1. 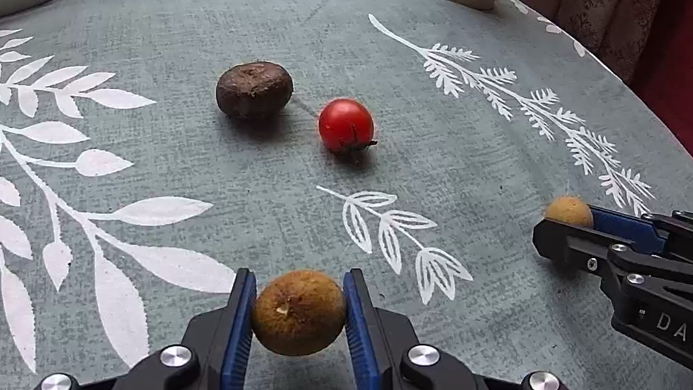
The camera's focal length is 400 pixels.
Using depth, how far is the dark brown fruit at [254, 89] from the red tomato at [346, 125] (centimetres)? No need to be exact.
approximately 5 centimetres

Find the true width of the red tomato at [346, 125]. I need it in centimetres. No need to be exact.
approximately 3 centimetres

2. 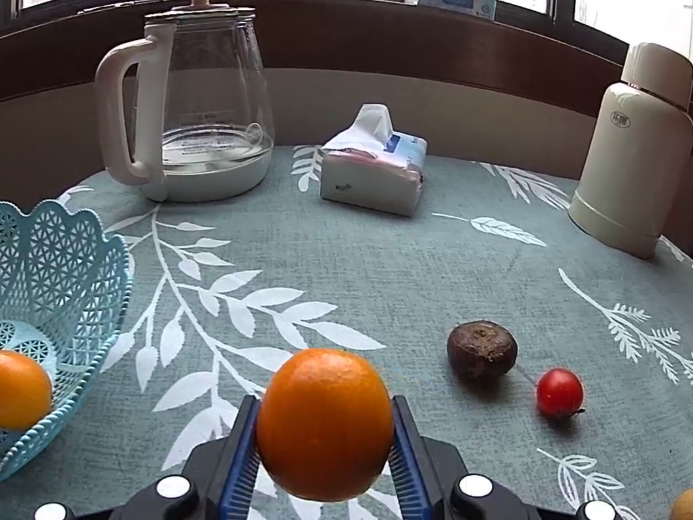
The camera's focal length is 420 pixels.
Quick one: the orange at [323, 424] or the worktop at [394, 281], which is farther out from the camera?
the worktop

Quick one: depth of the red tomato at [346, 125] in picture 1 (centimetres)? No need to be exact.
approximately 18 centimetres

